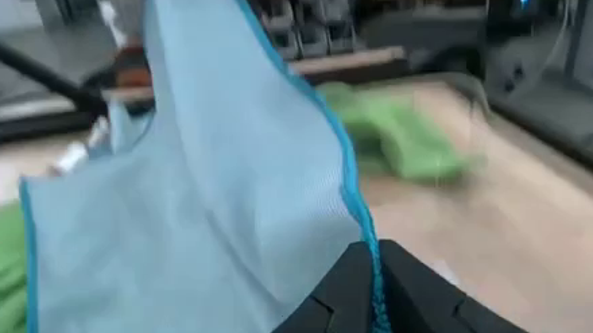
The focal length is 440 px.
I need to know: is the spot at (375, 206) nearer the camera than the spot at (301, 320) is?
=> No.
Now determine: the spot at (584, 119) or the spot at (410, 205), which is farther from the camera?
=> The spot at (584, 119).
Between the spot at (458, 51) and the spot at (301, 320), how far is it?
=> 716 mm.
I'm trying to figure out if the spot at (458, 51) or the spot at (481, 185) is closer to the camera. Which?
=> The spot at (481, 185).
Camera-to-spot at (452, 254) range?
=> 328 mm.
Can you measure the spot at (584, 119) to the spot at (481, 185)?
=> 2472 mm.
